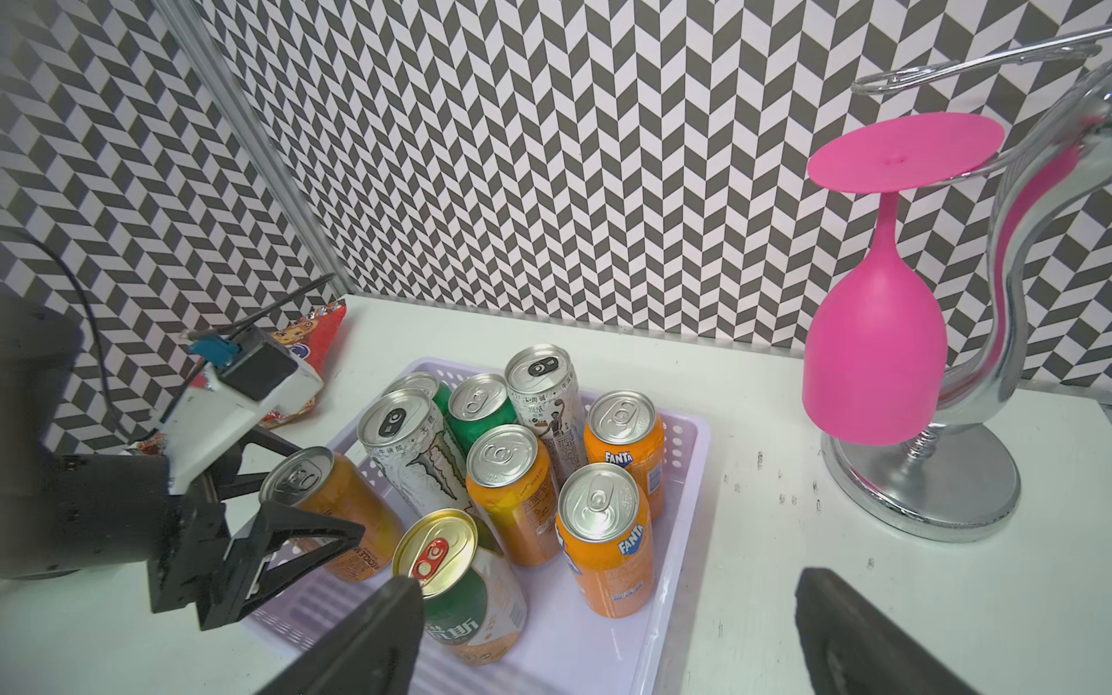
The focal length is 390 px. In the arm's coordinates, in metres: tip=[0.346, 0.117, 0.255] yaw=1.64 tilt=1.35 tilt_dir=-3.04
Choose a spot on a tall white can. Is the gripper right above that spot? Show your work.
Tall white can: at (408, 445)
Where the gripper would land: below the picture
Offset right in the picture ≈ -0.147 m
Offset up in the picture ≈ 0.140 m
Picture right, in the arm's axes = (cos(yaw), sin(yaw)) = (cos(1.64), sin(1.64)) = (-0.069, 0.998)
Picture up, in the arm's axes = (-sin(yaw), cos(yaw)) = (-0.998, -0.069)
Move = offset right × picture right + offset up × picture up = -0.147 × (-0.069, 0.998) + 0.140 × (-0.998, -0.069) = (-0.130, -0.156) m
Goal = tip + move = (0.346, 0.117) + (-0.130, -0.156) = (0.216, -0.039) m
Length of the move = √((-0.130)² + (-0.156)²) = 0.203 m
Lined up (within 0.02 m)? 0.203 ≥ 0.02, so no
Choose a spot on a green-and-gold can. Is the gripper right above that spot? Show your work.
Green-and-gold can: at (458, 578)
Where the gripper would land: below the picture
Offset right in the picture ≈ -0.096 m
Offset up in the picture ≈ 0.063 m
Picture right, in the arm's axes = (cos(yaw), sin(yaw)) = (cos(1.64), sin(1.64)) = (-0.069, 0.998)
Picture up, in the arm's axes = (-sin(yaw), cos(yaw)) = (-0.998, -0.069)
Move = offset right × picture right + offset up × picture up = -0.096 × (-0.069, 0.998) + 0.063 × (-0.998, -0.069) = (-0.056, -0.100) m
Goal = tip + move = (0.346, 0.117) + (-0.056, -0.100) = (0.290, 0.017) m
Length of the move = √((-0.056)² + (-0.100)²) = 0.115 m
Lined up (within 0.02 m)? 0.115 ≥ 0.02, so no
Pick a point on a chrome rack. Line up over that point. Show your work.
Chrome rack: at (938, 480)
Where the gripper would land: below the picture
Offset right in the picture ≈ 0.277 m
Offset up in the picture ≈ 0.162 m
Picture right, in the arm's axes = (cos(yaw), sin(yaw)) = (cos(1.64), sin(1.64)) = (-0.069, 0.998)
Picture up, in the arm's axes = (-sin(yaw), cos(yaw)) = (-0.998, -0.069)
Move = offset right × picture right + offset up × picture up = 0.277 × (-0.069, 0.998) + 0.162 × (-0.998, -0.069) = (-0.181, 0.265) m
Goal = tip + move = (0.346, 0.117) + (-0.181, 0.265) = (0.165, 0.382) m
Length of the move = √((-0.181)² + 0.265²) = 0.321 m
Lined up before moving (within 0.02 m)? 0.321 ≥ 0.02, so no
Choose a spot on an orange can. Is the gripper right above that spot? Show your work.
Orange can: at (347, 511)
Where the gripper would land: below the picture
Offset right in the picture ≈ -0.220 m
Offset up in the picture ≈ 0.128 m
Picture right, in the arm's axes = (cos(yaw), sin(yaw)) = (cos(1.64), sin(1.64)) = (-0.069, 0.998)
Picture up, in the arm's axes = (-sin(yaw), cos(yaw)) = (-0.998, -0.069)
Move = offset right × picture right + offset up × picture up = -0.220 × (-0.069, 0.998) + 0.128 × (-0.998, -0.069) = (-0.113, -0.228) m
Goal = tip + move = (0.346, 0.117) + (-0.113, -0.228) = (0.233, -0.111) m
Length of the move = √((-0.113)² + (-0.228)²) = 0.254 m
Lined up (within 0.02 m)? 0.254 ≥ 0.02, so no
